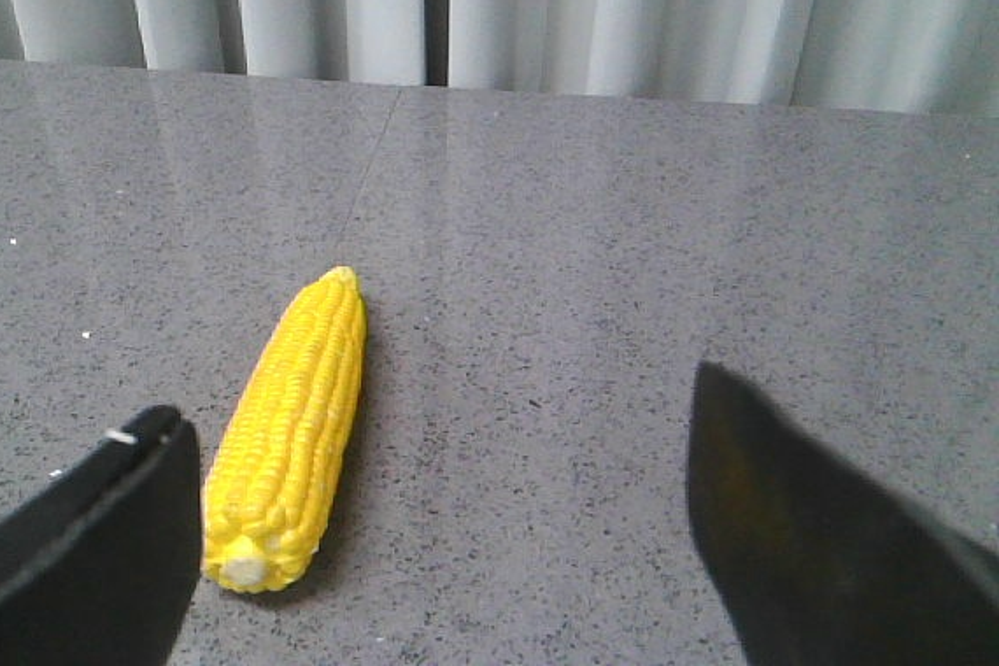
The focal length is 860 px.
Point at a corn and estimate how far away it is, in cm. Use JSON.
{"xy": [276, 468], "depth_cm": 31.0}
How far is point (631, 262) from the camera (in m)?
0.50
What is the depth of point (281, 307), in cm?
46.7
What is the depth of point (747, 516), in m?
0.10
